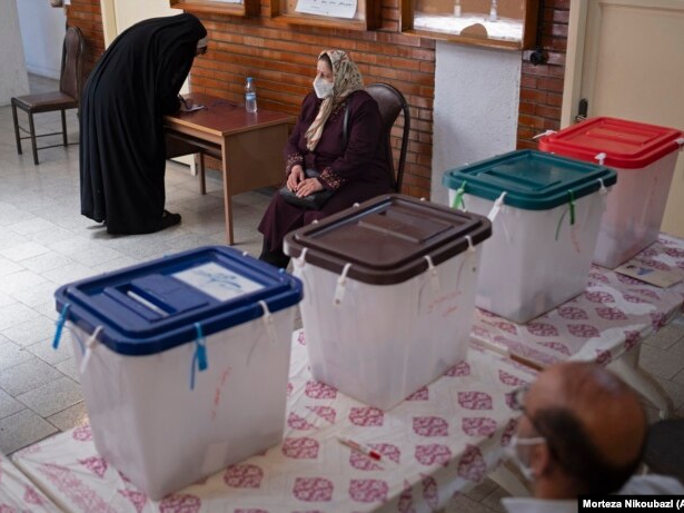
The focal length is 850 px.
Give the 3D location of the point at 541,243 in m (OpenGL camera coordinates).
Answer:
(0.55, 0.04, -2.32)

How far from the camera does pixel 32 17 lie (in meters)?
9.71

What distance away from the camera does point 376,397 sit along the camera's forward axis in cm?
203

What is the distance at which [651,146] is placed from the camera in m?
2.78

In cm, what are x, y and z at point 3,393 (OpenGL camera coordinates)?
(-143, -58, -360)

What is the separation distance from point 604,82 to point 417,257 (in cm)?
247

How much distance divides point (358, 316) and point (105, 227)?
3846mm

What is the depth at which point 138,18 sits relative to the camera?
6.52 meters

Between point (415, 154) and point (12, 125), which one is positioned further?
point (12, 125)

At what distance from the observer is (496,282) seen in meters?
2.41

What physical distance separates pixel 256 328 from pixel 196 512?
1.27 feet

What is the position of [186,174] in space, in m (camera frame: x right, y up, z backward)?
(-1.22, 0.64, -6.62)

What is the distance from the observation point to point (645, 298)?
8.57 ft

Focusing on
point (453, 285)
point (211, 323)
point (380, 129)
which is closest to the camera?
point (211, 323)

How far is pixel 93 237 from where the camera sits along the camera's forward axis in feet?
17.2

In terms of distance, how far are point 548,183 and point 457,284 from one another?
50cm

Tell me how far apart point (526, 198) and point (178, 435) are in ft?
3.61

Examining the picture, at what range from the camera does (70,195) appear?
6.06 metres

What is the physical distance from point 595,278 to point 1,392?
8.14 feet

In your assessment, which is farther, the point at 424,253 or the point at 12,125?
the point at 12,125

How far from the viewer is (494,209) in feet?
7.45

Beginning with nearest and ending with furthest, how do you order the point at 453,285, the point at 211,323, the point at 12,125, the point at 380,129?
the point at 211,323 → the point at 453,285 → the point at 380,129 → the point at 12,125

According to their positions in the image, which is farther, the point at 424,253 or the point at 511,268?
the point at 511,268
